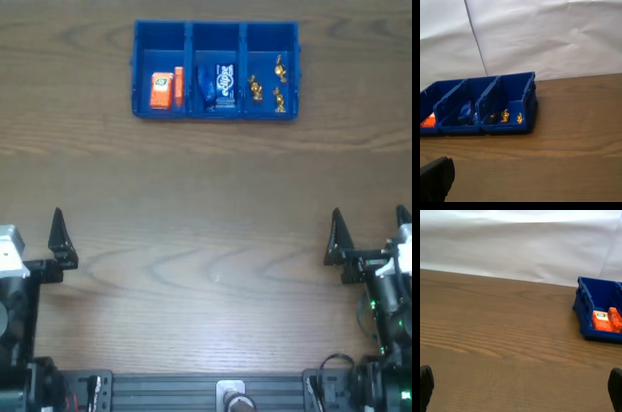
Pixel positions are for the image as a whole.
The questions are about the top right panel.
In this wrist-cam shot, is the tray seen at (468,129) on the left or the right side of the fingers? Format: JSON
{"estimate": "left"}

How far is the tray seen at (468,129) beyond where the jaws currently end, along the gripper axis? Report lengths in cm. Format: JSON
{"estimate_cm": 24.2}

